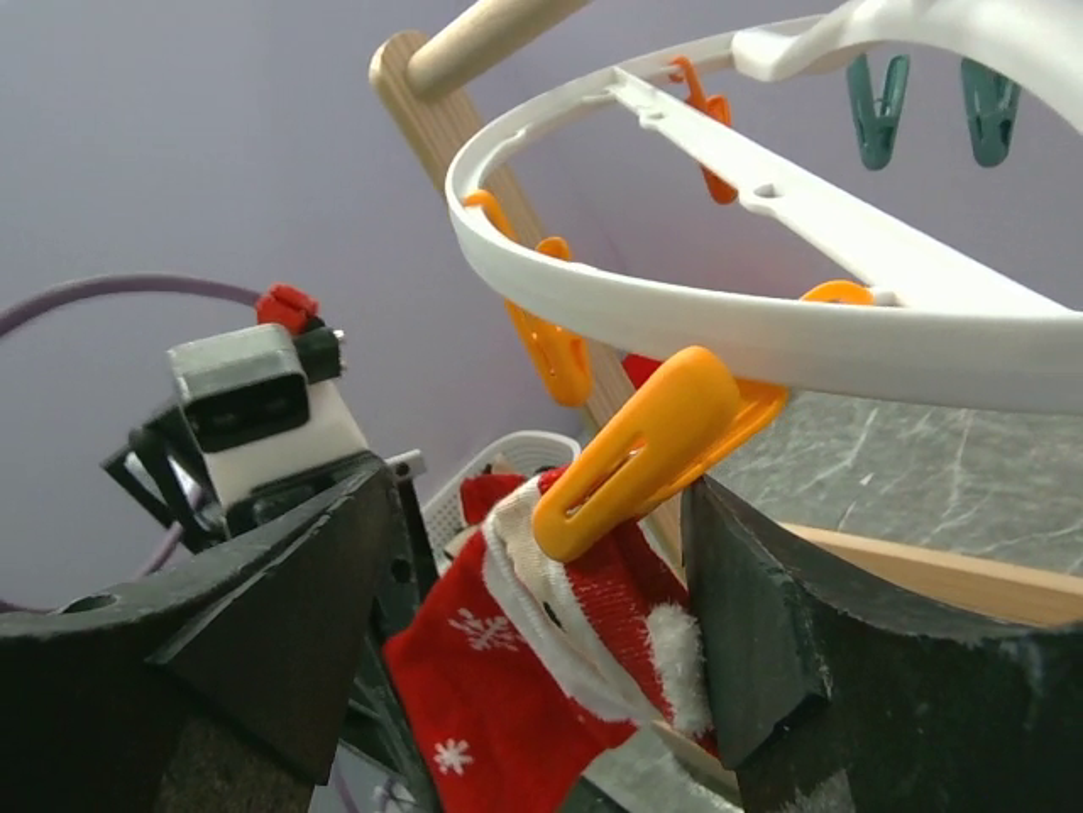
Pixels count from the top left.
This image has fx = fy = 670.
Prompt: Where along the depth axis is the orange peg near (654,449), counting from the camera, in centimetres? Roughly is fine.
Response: 12 centimetres

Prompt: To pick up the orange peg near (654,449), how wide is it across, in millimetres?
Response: 19 millimetres

